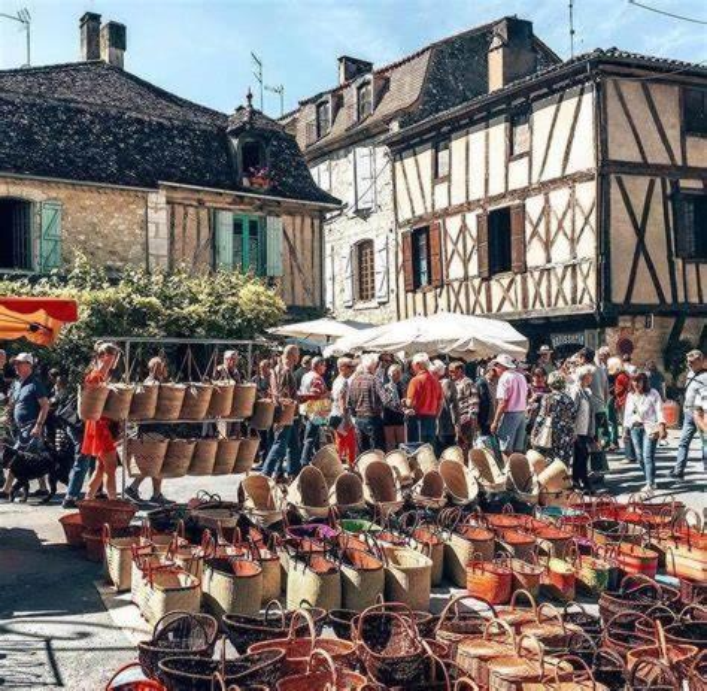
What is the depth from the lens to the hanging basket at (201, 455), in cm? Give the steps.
Edge pixels: (207, 438), (199, 476)
Real size across the line of sight ≈ 31.8 cm
Apparent size = √((207 − 199)² + (476 − 438)²) = 39 px
Focal length ≈ 910 px
Distance from the camera = focal length × real size ÷ apparent size = 910 × 31.8 ÷ 39 = 742.0 cm
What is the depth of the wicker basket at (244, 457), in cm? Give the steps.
Edge pixels: (249, 436), (241, 473)
Real size across the line of sight ≈ 32.4 cm
Apparent size = √((249 − 241)² + (473 − 436)²) = 38 px
Distance from the camera = focal length × real size ÷ apparent size = 910 × 32.4 ÷ 38 = 775.9 cm
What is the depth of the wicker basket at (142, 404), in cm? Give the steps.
Edge pixels: (147, 384), (140, 421)
Real size across the line of sight ≈ 29.7 cm
Apparent size = √((147 − 140)² + (421 − 384)²) = 38 px
Distance from the camera = focal length × real size ÷ apparent size = 910 × 29.7 ÷ 38 = 711.2 cm
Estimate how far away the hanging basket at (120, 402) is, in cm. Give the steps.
Edge pixels: (122, 384), (114, 420)
Real size across the line of sight ≈ 29.4 cm
Apparent size = √((122 − 114)² + (420 − 384)²) = 37 px
Distance from the camera = focal length × real size ÷ apparent size = 910 × 29.4 ÷ 37 = 723.1 cm
